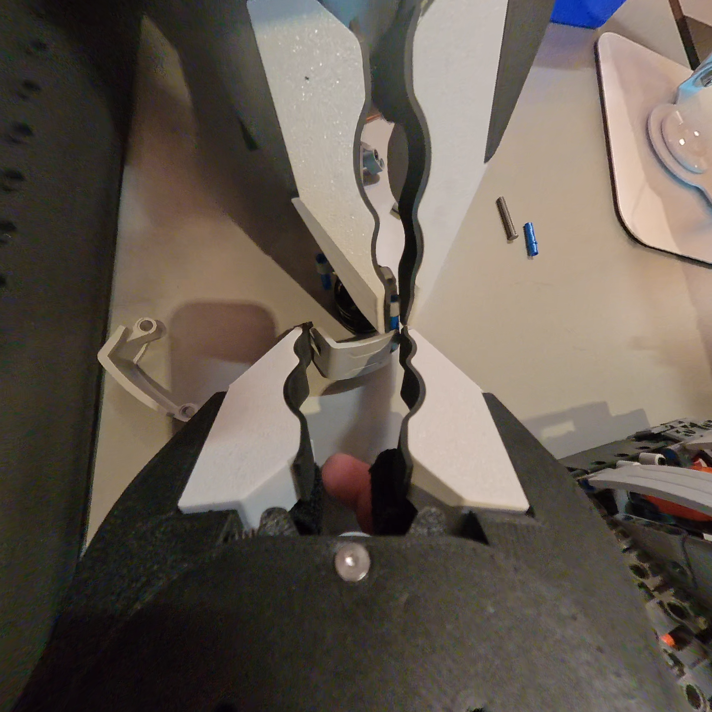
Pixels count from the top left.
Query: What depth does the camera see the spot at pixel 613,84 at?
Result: The distance from the camera to the spot at pixel 613,84 is 26.8 centimetres.
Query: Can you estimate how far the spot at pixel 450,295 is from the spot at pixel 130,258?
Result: The spot at pixel 450,295 lies at a distance from the spot at pixel 130,258 of about 17.1 centimetres.
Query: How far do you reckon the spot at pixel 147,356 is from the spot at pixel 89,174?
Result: From the spot at pixel 147,356 to the spot at pixel 89,174 it is 8.3 centimetres.
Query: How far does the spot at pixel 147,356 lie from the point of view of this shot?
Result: The spot at pixel 147,356 has a depth from the camera of 13.5 centimetres.
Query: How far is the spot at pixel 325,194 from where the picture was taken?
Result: The estimated depth of the spot at pixel 325,194 from the camera is 9.2 centimetres.
